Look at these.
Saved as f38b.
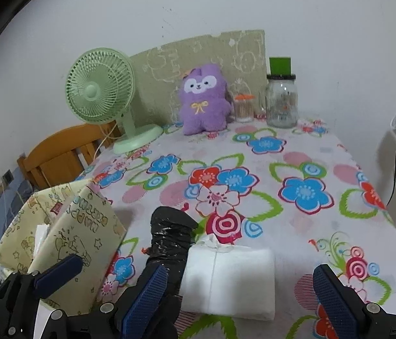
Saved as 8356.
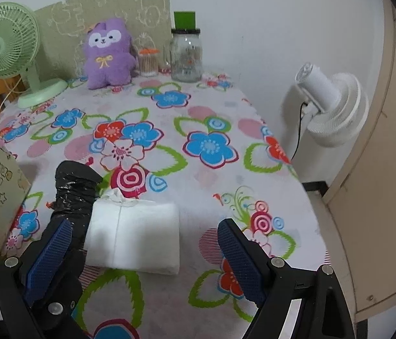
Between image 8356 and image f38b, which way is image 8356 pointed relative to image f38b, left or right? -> Right.
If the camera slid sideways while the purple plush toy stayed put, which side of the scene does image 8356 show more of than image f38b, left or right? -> Right.
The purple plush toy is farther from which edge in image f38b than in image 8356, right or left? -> Left.
